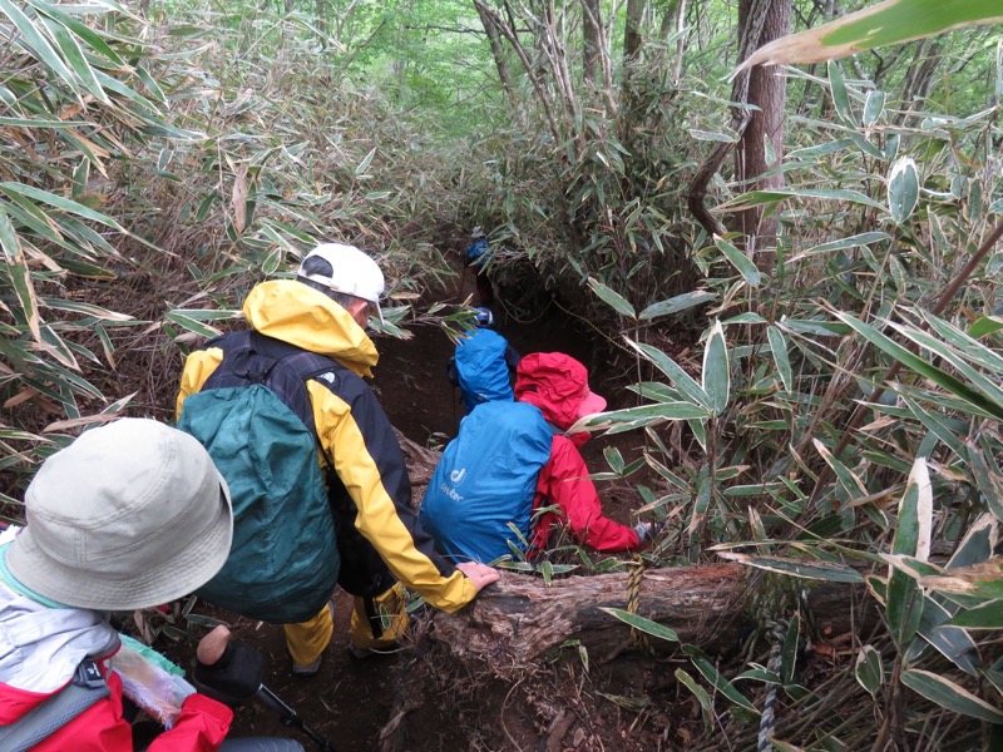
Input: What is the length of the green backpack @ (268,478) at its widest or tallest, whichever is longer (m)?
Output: 0.68
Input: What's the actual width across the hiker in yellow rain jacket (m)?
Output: 0.53
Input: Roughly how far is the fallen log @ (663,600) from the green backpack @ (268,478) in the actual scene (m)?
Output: 0.91
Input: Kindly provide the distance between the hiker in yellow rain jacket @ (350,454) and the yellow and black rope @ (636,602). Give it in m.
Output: 0.72
